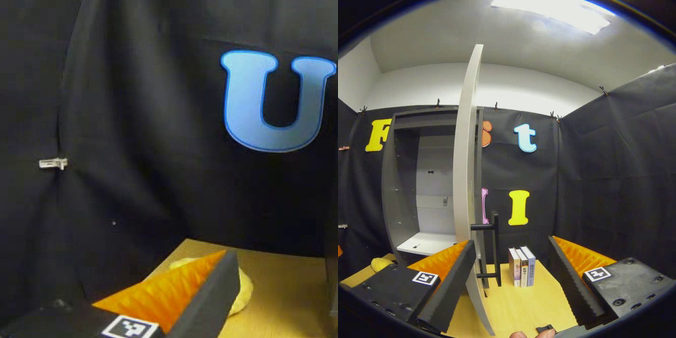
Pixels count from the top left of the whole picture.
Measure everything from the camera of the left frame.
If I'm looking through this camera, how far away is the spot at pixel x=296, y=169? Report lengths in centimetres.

81.1

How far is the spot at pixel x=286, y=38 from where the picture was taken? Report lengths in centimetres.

74.7

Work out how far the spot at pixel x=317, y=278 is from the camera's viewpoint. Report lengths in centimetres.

72.7

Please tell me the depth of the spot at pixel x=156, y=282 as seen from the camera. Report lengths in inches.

5.3

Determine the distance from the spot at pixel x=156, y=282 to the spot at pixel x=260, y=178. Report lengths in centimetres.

76.5

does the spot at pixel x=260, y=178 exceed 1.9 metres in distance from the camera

No.

